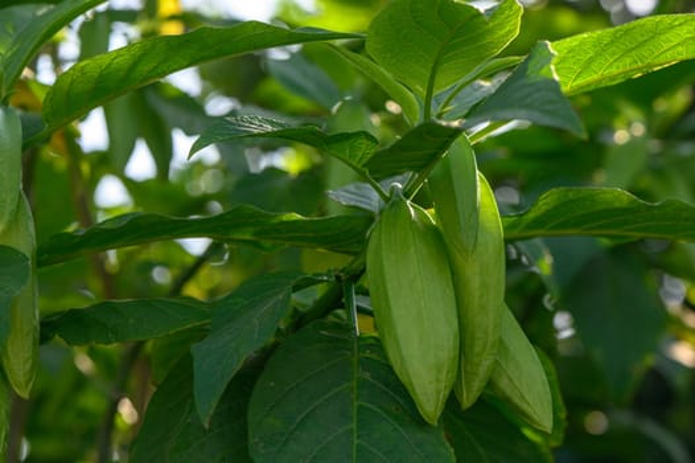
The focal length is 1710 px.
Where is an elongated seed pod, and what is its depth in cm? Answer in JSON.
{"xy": [414, 302], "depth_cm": 73.0}
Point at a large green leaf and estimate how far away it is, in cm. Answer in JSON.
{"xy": [212, 229], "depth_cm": 80.1}
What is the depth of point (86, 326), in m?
0.816
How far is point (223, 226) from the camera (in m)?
0.799
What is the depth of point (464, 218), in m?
0.728
